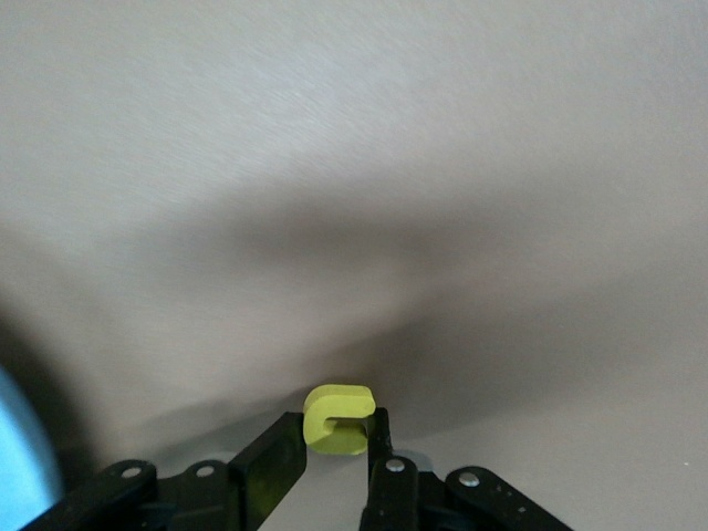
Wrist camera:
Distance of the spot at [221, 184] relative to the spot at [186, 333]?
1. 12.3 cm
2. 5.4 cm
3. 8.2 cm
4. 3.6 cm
2.

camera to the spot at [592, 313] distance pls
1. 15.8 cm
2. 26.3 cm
1.

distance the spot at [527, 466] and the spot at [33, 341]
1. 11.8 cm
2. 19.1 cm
2.

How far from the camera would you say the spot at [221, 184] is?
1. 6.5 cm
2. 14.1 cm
2.

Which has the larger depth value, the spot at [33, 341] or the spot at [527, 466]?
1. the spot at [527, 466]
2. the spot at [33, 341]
1.

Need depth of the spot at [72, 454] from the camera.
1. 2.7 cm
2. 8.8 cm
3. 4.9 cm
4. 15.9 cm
4.

